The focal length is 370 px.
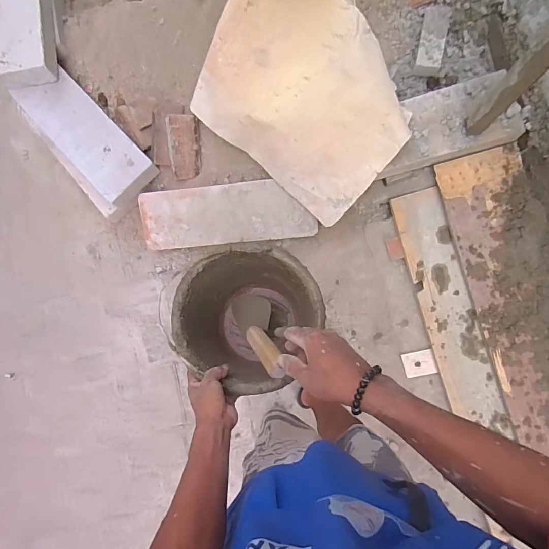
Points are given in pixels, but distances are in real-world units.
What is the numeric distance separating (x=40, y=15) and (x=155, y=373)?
1.16m

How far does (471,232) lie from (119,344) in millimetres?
1149

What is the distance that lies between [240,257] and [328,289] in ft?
2.24

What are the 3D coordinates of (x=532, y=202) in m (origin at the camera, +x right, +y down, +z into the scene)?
(0.717, -0.201, 1.072)

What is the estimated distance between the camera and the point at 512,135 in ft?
3.51

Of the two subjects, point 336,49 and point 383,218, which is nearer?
point 336,49

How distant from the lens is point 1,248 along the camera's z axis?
1.24 metres

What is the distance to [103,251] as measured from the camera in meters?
1.25

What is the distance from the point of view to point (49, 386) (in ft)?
3.98

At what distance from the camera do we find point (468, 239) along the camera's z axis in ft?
3.63

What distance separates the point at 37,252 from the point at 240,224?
2.351ft

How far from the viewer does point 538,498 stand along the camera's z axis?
320 mm

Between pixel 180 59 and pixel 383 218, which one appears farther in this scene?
pixel 383 218

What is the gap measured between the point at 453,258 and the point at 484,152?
0.32 meters

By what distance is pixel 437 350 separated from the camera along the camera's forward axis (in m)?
1.12

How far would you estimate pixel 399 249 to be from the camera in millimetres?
1172

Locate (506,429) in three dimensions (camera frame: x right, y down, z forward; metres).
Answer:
(0.651, 0.437, 1.062)

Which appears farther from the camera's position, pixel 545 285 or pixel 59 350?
pixel 59 350

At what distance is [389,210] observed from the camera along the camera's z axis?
122.6 cm

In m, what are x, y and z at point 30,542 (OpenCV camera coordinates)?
(-0.794, 0.872, 1.148)

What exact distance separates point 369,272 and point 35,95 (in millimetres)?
1208
